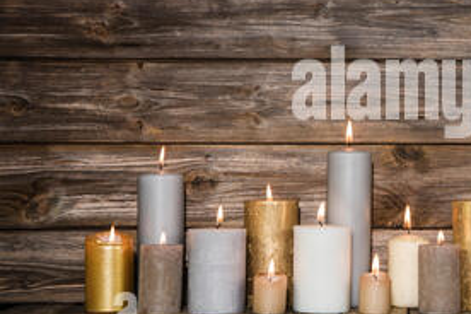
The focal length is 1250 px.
Q1. Let me know whether the short white candle near (321,268) exceeds 11cm in width. Reply YES or NO.
A1. NO

Q2. distance from camera to the small cream candle near (405,265) in centimeters? Digits only.
A2. 158

Q3. How far away does the short white candle near (321,268) sit from the point where this was shot in centimeters? Digits only.
A3. 154

